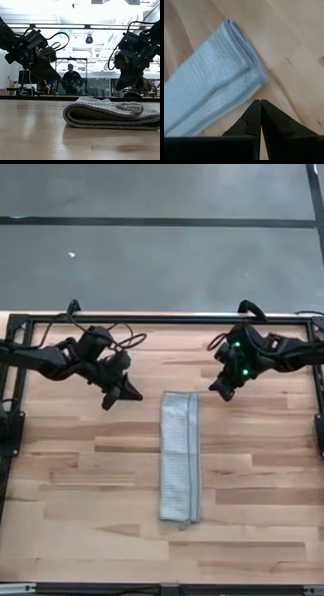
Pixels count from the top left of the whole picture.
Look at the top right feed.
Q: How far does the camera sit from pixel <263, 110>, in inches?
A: Around 3.4 in.
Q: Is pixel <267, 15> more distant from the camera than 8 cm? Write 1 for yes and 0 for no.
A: 1
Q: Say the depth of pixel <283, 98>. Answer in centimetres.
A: Maybe 15.0 cm.
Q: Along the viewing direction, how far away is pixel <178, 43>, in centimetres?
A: Depth: 26.9 cm.
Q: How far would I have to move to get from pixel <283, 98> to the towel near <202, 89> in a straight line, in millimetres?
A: Approximately 112 mm.
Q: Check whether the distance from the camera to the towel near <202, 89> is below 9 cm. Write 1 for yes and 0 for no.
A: 0
